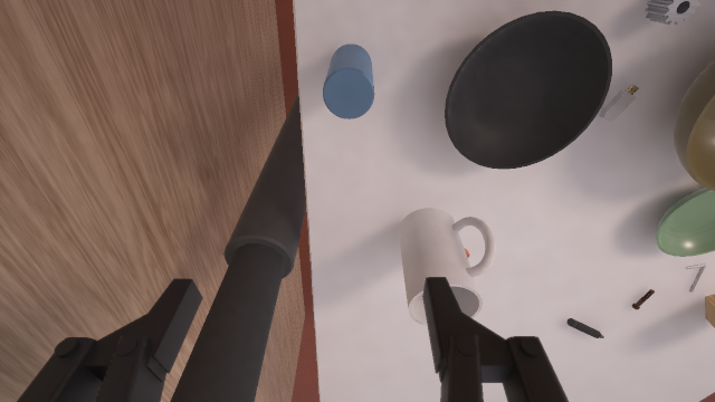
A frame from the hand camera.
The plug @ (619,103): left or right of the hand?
Right
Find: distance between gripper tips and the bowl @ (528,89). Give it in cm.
29.3 cm
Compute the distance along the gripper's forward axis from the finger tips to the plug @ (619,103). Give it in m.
0.233 m
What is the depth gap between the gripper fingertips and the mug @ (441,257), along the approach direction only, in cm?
15.6 cm
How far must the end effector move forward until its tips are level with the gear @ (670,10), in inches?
8.7 in
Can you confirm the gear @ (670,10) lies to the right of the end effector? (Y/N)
Y
